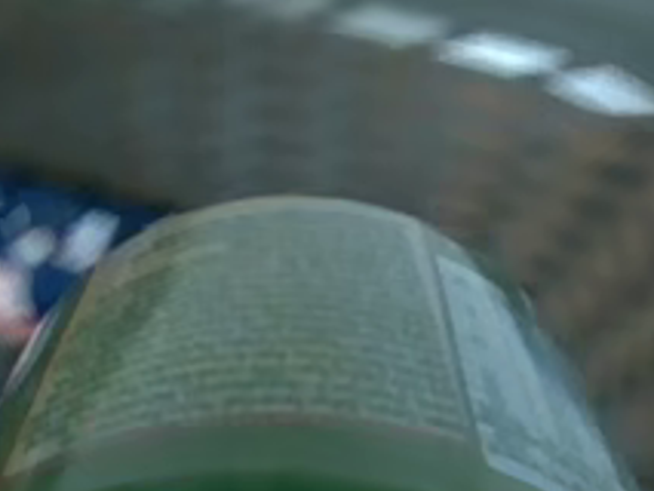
Q1. Quick one: depth of the jar @ [293, 412] in meters? Just the number.
A1. 0.073

Q2. distance from camera to the point at [643, 397] in meters? Just the number.
A2. 0.314

Q3. Which of the point at [612, 231] and the point at [124, 464] is at the greater distance from the camera?
A3. point at [612, 231]

Q4. What's the camera depth reading for the point at [348, 72] in meters? Just the number.
A4. 0.347

Q5. What's the depth of the point at [342, 446] in this frame in meters? Just the number.
A5. 0.070

Q6. Please report the distance between the lens and the point at [277, 421]. (in meters) Just the number.
A6. 0.071

